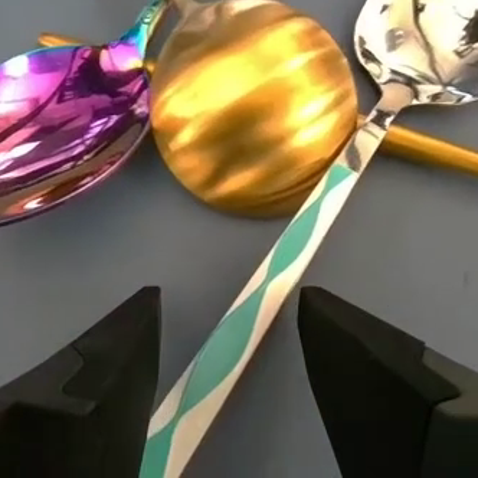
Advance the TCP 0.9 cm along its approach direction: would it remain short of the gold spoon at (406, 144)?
Yes.
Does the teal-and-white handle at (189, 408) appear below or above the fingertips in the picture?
Below.
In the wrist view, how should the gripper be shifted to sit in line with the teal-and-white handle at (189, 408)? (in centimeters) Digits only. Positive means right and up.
-0.9, -0.6
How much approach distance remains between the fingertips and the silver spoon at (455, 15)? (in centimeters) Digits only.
2.7
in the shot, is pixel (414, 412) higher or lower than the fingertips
Lower.
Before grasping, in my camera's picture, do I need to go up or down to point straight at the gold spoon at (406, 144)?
up
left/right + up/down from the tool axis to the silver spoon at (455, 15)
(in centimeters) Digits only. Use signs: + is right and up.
5.6, 6.5
